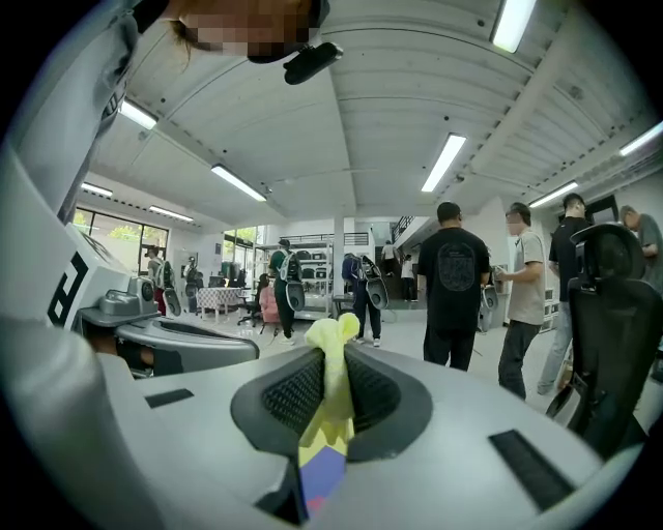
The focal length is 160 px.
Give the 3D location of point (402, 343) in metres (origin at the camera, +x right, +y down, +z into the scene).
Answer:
(1.128, 1.272, 2.364)

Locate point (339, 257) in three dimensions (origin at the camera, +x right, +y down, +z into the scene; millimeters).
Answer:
(101, -265, 3976)

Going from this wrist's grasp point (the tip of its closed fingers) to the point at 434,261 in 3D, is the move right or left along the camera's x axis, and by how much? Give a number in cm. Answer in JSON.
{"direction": "right", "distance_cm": 66.2}

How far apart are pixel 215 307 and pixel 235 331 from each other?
87.0 cm

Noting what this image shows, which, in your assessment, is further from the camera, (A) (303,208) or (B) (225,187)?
(A) (303,208)

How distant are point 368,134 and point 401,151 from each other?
0.630 m

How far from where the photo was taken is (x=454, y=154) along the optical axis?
137.4 cm

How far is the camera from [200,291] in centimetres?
299.0

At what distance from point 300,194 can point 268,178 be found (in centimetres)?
81.4

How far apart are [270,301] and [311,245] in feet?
5.321

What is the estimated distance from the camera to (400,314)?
357.2 cm

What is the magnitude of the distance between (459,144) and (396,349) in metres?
2.858

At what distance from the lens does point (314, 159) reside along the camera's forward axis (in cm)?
225.1

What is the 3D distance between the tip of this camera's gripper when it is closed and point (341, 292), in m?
3.761

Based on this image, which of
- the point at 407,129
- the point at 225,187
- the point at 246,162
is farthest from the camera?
the point at 225,187

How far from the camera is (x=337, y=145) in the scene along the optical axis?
1.940 metres

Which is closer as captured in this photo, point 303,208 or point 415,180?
point 415,180

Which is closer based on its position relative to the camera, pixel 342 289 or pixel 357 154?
pixel 357 154

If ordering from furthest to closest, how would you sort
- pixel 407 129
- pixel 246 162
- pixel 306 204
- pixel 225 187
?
1. pixel 306 204
2. pixel 225 187
3. pixel 246 162
4. pixel 407 129

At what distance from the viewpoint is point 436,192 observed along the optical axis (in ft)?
9.703

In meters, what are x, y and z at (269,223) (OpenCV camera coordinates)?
(-1.968, -1.341, 4.401)

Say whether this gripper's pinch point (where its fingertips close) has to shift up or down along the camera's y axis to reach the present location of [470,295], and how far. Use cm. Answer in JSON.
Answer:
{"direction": "down", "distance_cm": 12.4}

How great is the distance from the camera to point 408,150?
1931 mm

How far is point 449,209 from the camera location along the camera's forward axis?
0.940 meters

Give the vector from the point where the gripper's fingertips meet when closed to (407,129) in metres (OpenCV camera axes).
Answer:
(0.963, -1.880, 1.451)

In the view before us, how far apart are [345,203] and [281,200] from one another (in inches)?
62.57

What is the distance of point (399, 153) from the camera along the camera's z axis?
80.10 inches
